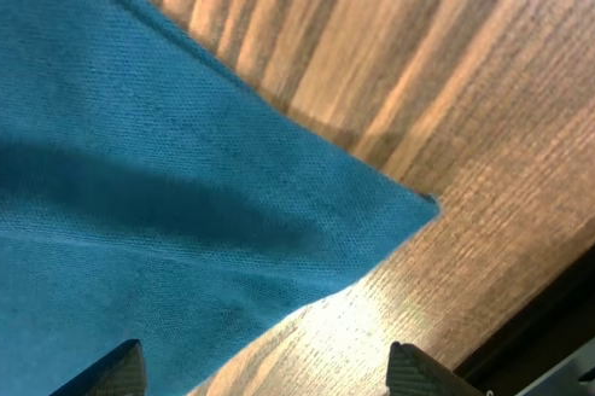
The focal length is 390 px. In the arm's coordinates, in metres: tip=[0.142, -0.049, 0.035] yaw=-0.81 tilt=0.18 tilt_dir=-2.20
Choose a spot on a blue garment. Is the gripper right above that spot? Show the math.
Blue garment: at (124, 209)
Spot straight below the gripper: (271, 247)
Offset right in the picture ≈ -0.046 m
Offset up in the picture ≈ 0.014 m
Picture right, in the arm's axes = (cos(yaw), sin(yaw)) = (cos(-0.81), sin(-0.81)) = (0.689, -0.724)
Picture up, in the arm's axes = (-sin(yaw), cos(yaw)) = (0.724, 0.689)
Move = offset right · picture right + offset up · picture up = -0.046 · (0.689, -0.724) + 0.014 · (0.724, 0.689) = (-0.022, 0.043) m
Goal = tip + move = (0.142, -0.049) + (-0.022, 0.043) = (0.120, -0.006) m
Length of the move = √((-0.022)² + 0.043²) = 0.048 m
Lined up (within 0.02 m)? 0.048 ≥ 0.02, so no
